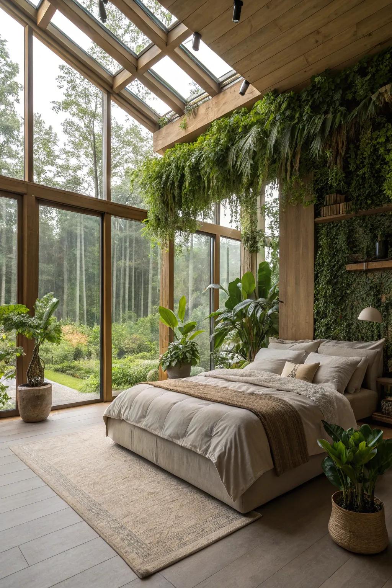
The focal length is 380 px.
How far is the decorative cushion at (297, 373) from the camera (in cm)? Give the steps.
Opposite edges: (284, 366), (316, 373)
Real size ≈ 32.0 cm
Size in pixels = sqrt((316 - 284)^2 + (373 - 366)^2) = 33 px
Depth = focal length * real size / size in pixels = 380 * 32.0 / 33 = 368.5 cm
